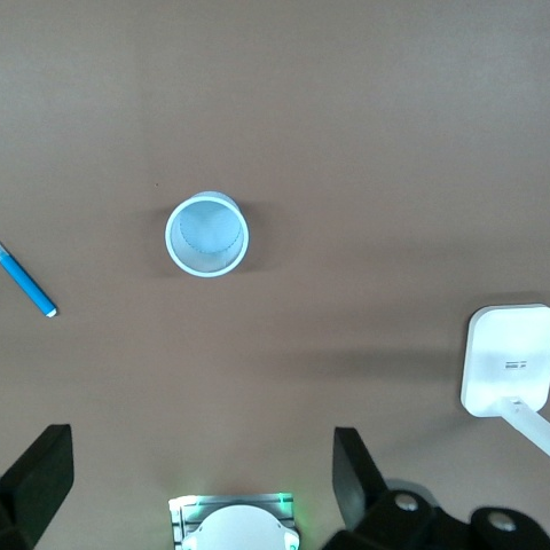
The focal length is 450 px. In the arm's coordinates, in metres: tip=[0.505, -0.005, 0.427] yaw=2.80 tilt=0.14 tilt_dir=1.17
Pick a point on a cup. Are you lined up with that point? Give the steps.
Cup: at (207, 235)
Going straight down, the gripper lands at: (228, 239)
Offset right in the image ≈ -0.026 m
Offset up in the image ≈ 0.005 m
Image right, in the arm's axes = (cos(yaw), sin(yaw)) = (cos(2.80), sin(2.80)) = (-0.942, 0.335)
Image up, in the arm's axes = (-sin(yaw), cos(yaw)) = (-0.335, -0.942)
Move = offset right * image right + offset up * image up = -0.026 * (-0.942, 0.335) + 0.005 * (-0.335, -0.942) = (0.023, -0.013) m
Goal = tip + move = (0.505, -0.005) + (0.023, -0.013) = (0.528, -0.018) m
Distance to move = sqrt(0.023^2 + (-0.013)^2) = 0.026 m
Lined up (within 0.02 m)? 0.026 >= 0.02, so no
